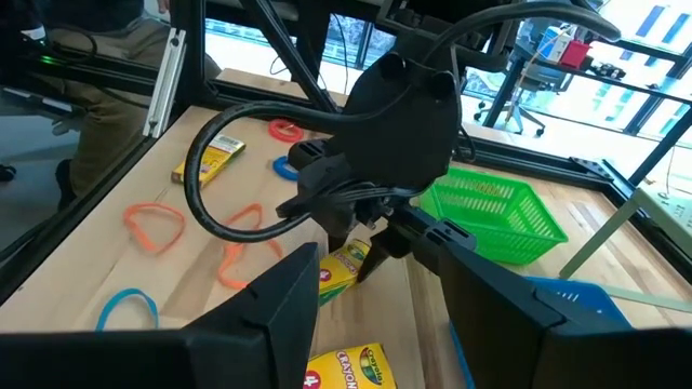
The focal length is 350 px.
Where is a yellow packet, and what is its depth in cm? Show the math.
Position in the image: (340, 265)
Edges: (330, 254), (350, 285)
Apparent size = √((350 − 330)² + (285 − 254)²) = 37 px
Real size ≈ 3.5 cm
Distance from the camera = focal length × real size / apparent size = 350 × 3.5 / 37 = 33.1 cm
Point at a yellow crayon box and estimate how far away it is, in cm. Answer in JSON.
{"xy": [354, 367], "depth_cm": 25.8}
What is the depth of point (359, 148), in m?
0.196
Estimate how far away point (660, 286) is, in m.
0.447
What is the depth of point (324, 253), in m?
0.360
